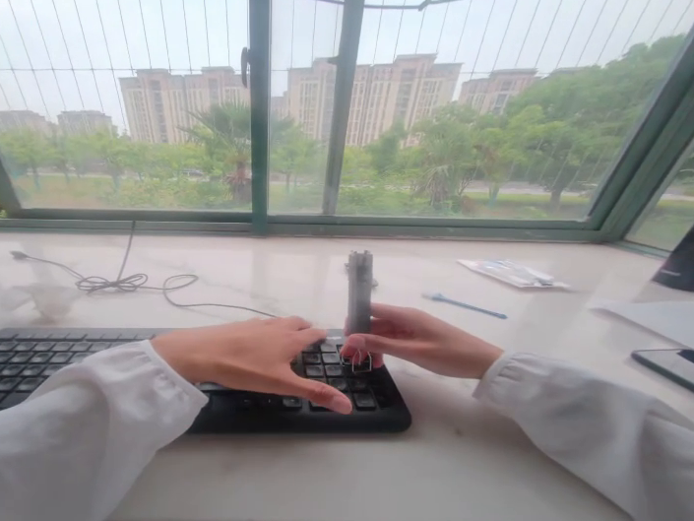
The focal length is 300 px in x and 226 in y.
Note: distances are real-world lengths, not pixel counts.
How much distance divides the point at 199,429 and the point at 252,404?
47 mm

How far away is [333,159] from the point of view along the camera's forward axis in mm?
809

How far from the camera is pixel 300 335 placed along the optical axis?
27.4 cm

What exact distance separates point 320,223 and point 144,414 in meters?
0.743

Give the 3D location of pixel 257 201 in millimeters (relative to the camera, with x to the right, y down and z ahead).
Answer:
(-231, -203, 772)

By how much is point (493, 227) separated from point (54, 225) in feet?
3.995

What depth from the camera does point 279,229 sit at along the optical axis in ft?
2.727

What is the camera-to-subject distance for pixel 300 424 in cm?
23.6

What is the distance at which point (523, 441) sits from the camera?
10.68 inches

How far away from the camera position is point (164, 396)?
0.534 ft

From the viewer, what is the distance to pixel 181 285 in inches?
18.41

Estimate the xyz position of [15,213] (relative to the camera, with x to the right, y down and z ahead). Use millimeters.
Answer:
(-957, -187, 709)

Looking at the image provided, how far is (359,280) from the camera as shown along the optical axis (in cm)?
30.3

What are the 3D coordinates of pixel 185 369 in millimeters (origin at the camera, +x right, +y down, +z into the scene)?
(-107, 97, 182)

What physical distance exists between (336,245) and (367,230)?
12.0 centimetres

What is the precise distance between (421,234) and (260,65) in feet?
2.154

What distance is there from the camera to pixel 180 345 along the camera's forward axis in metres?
0.192
